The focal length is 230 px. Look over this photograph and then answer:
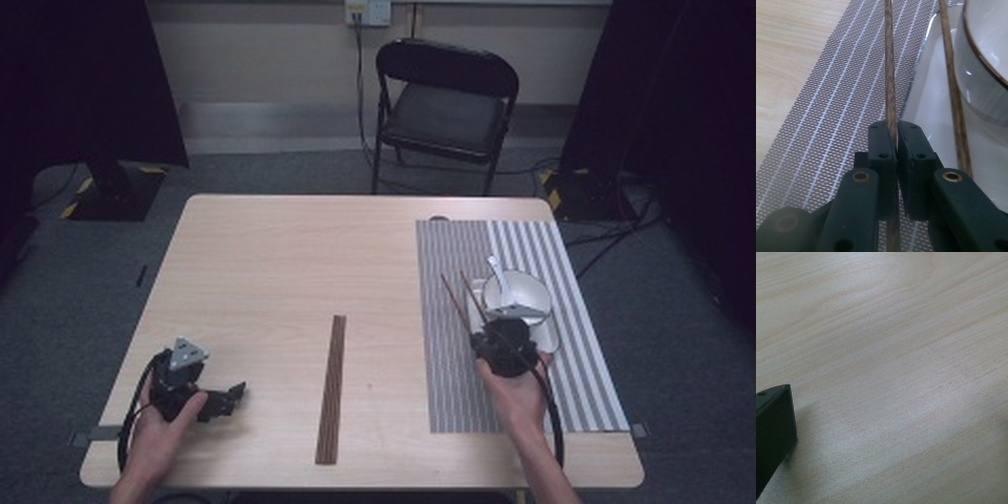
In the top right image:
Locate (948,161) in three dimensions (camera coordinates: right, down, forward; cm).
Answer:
(3.8, 2.0, 13.3)

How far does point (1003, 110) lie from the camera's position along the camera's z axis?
0.300 feet

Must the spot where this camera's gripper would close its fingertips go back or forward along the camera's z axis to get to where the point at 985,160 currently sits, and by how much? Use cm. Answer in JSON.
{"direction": "forward", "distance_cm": 2.6}

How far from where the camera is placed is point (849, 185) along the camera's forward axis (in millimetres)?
67

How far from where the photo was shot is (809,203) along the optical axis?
131mm

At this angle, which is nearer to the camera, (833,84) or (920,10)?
(833,84)

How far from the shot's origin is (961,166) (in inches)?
5.29

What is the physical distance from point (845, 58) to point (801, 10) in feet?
0.25

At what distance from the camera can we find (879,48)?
7.16 inches

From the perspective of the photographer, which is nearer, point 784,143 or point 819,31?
point 784,143

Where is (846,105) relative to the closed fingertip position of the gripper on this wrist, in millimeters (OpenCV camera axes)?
(-29, -21, 47)

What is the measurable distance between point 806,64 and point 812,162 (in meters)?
0.08

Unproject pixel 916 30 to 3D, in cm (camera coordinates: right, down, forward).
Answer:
(2.8, -8.0, 19.0)

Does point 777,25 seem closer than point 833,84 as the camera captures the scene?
No

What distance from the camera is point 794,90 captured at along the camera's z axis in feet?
0.55

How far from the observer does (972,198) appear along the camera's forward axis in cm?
6.2

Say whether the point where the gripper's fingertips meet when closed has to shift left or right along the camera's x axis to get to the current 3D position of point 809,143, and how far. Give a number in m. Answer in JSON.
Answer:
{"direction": "left", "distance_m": 0.051}

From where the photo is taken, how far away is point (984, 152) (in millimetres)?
140

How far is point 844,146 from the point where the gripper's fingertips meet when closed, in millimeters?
44

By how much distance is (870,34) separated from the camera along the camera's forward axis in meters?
0.19

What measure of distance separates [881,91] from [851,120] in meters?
0.03

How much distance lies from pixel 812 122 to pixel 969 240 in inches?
5.01

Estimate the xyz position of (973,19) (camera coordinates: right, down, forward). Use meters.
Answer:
(0.047, -0.055, 0.119)

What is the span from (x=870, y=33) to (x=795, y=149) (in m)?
0.11

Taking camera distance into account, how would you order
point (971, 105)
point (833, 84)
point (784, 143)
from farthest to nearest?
point (833, 84)
point (784, 143)
point (971, 105)

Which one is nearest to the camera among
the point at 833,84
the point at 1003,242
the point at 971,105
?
the point at 1003,242

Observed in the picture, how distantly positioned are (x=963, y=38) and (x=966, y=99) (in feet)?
0.10
